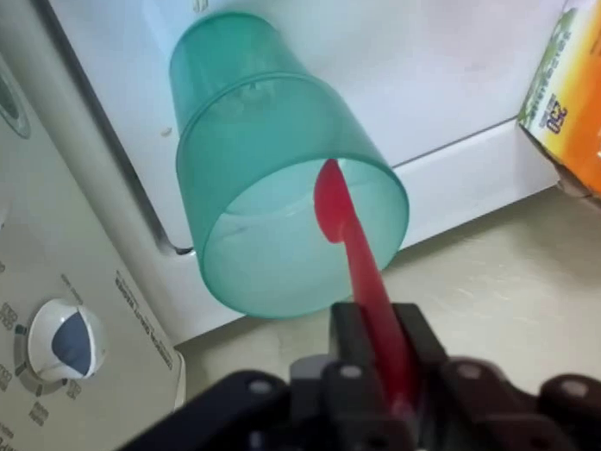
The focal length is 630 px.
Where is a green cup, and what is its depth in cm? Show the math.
Position in the image: (268, 122)
Edges: (188, 217), (347, 106)
Span in pixels = sqrt((347 - 188)**2 + (217 - 106)**2) = 194 px
True span ~ 7.8 cm
Distance = focal length * true span / span in pixels = 630 * 7.8 / 194 = 25.3 cm
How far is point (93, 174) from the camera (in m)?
0.360
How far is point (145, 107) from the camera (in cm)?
34.3
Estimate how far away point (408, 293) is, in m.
0.545
